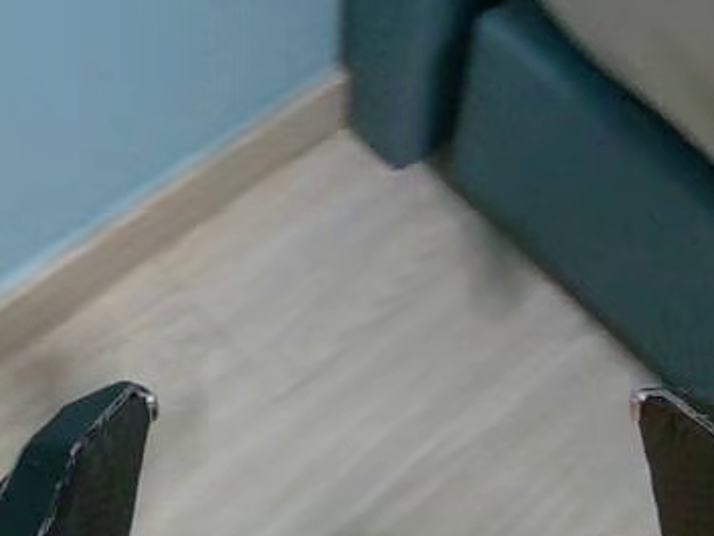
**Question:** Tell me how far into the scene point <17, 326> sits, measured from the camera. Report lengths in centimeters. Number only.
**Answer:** 67.0

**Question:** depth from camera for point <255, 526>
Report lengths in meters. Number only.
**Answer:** 0.617

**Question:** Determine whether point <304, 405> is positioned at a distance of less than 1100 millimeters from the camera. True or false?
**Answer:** true

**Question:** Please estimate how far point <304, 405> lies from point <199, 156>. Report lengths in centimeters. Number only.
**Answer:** 23.6

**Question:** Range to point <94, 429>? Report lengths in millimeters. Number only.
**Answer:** 88

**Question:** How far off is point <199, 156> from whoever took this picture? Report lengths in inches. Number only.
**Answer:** 28.4

